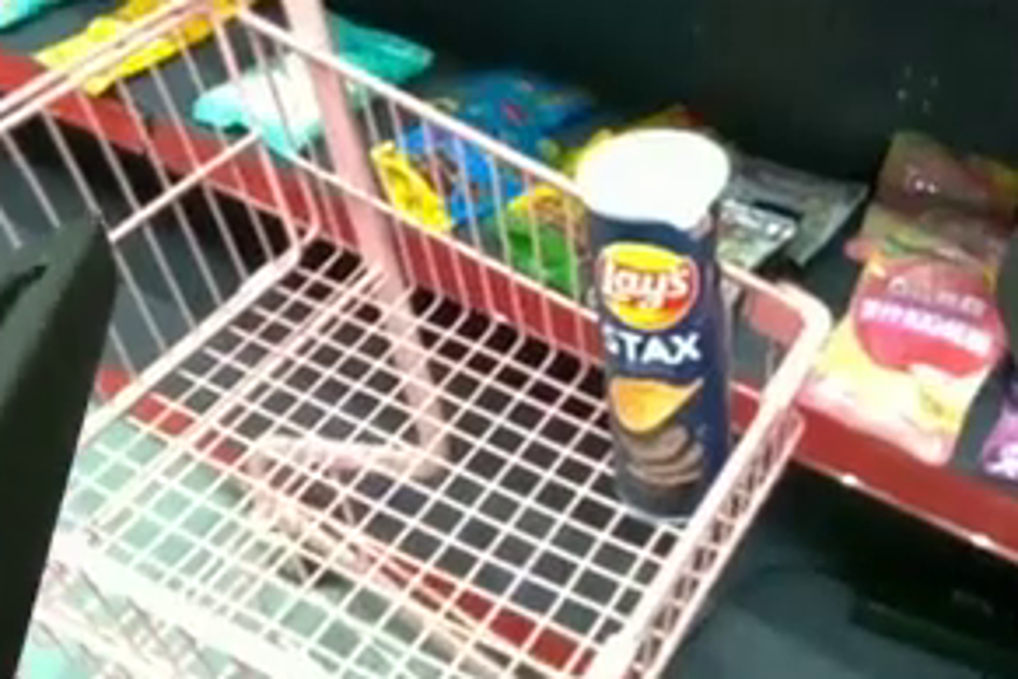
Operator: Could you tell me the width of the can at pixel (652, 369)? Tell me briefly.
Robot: 0.060 m wide.
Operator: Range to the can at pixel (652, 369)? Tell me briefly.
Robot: 0.550 m.
